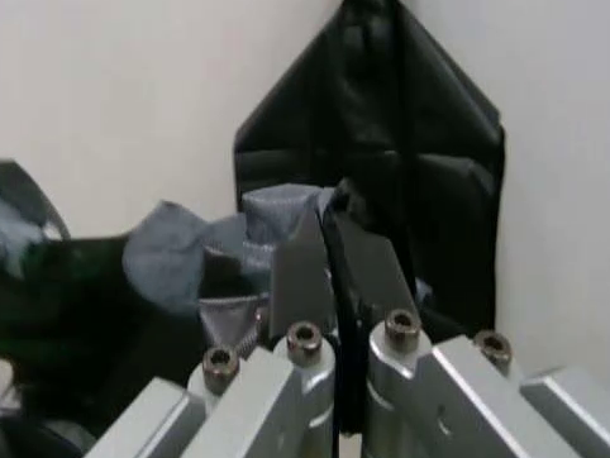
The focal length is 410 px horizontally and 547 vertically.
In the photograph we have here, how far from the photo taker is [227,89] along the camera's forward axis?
1.824 ft

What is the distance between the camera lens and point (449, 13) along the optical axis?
44.5 centimetres

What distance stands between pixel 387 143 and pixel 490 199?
11.4 cm

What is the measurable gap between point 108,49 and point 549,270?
64.5 centimetres

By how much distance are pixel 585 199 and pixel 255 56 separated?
39.1 centimetres

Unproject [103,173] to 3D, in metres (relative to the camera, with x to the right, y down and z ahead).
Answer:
(-0.336, -0.069, 0.659)

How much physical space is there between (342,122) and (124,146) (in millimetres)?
374

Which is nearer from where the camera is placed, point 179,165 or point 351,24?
point 351,24

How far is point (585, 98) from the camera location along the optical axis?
1.348 feet

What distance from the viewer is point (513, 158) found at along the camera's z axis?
43.8cm

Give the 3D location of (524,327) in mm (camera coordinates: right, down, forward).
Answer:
(234, 79, 452)

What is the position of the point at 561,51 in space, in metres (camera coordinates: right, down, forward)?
(0.250, -0.131, 0.413)

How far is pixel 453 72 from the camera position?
39.3cm

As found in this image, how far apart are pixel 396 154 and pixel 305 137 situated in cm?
10.2

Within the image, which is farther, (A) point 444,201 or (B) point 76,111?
(B) point 76,111

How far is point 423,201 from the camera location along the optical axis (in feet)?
1.381

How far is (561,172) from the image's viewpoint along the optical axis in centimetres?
42.4

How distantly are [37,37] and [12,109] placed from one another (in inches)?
4.88

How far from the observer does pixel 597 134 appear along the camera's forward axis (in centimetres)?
41.0

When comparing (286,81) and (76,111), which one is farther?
(76,111)

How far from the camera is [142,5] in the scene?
0.595m
